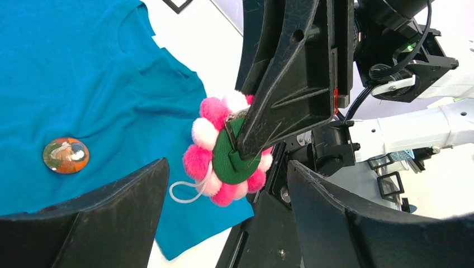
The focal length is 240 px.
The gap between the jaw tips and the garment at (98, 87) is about 26.2 centimeters.
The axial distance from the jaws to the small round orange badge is 7.3 centimeters.
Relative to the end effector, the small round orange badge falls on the left.
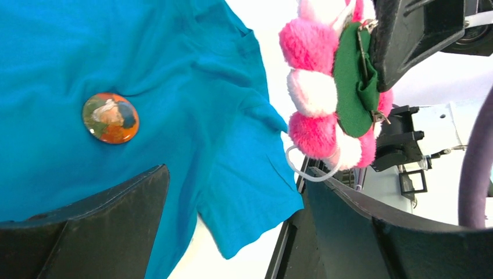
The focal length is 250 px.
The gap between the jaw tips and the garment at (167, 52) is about 17.0 centimeters.
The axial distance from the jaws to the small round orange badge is 6.0 centimeters.
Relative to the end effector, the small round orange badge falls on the left.
